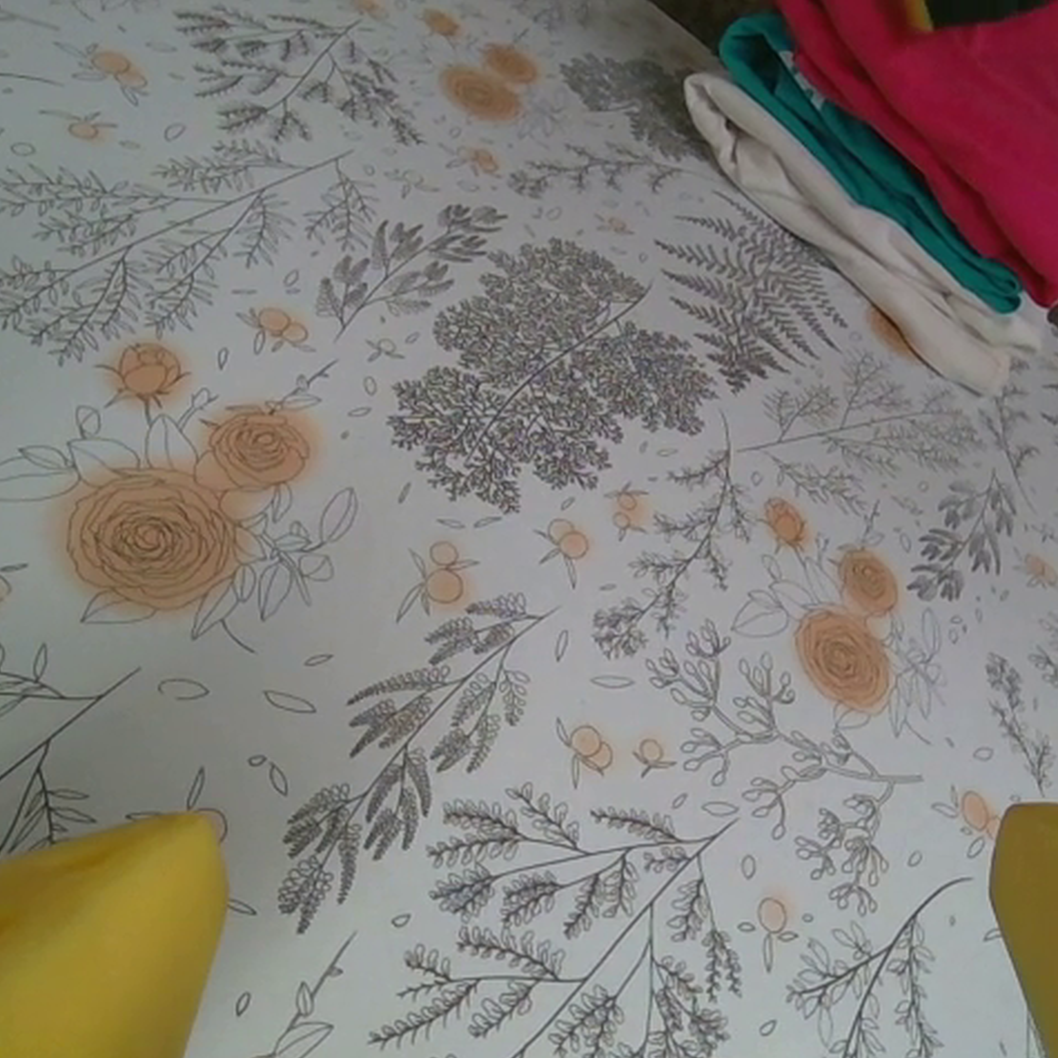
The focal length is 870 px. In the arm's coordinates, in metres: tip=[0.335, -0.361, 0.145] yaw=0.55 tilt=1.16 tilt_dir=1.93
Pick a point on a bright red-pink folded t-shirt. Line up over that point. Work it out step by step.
Bright red-pink folded t-shirt: pixel (1010, 108)
Where the gripper would land: (378, 1029)
Offset right in the image ≈ 0.211 m
Offset up in the image ≈ 0.359 m
Image right, in the arm's axes = (cos(yaw), sin(yaw)) = (cos(0.55), sin(0.55)) = (0.853, 0.523)
Image up, in the arm's axes = (-sin(yaw), cos(yaw)) = (-0.523, 0.853)
Move = offset right · image right + offset up · image up = 0.211 · (0.853, 0.523) + 0.359 · (-0.523, 0.853) = (-0.008, 0.417) m
Goal = tip + move = (0.335, -0.361) + (-0.008, 0.417) = (0.327, 0.056) m
Distance to move = √((-0.008)² + 0.417²) = 0.417 m
Already lined up (within 0.02 m)? 0.417 ≥ 0.02, so no
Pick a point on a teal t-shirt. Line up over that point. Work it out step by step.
Teal t-shirt: pixel (876, 185)
Where the gripper would land: (378, 1029)
Offset right in the image ≈ 0.183 m
Offset up in the image ≈ 0.369 m
Image right, in the arm's axes = (cos(yaw), sin(yaw)) = (cos(0.55), sin(0.55)) = (0.853, 0.523)
Image up, in the arm's axes = (-sin(yaw), cos(yaw)) = (-0.523, 0.853)
Move = offset right · image right + offset up · image up = 0.183 · (0.853, 0.523) + 0.369 · (-0.523, 0.853) = (-0.037, 0.410) m
Goal = tip + move = (0.335, -0.361) + (-0.037, 0.410) = (0.298, 0.049) m
Distance to move = √((-0.037)² + 0.410²) = 0.412 m
Already lined up (within 0.02 m)? 0.412 ≥ 0.02, so no
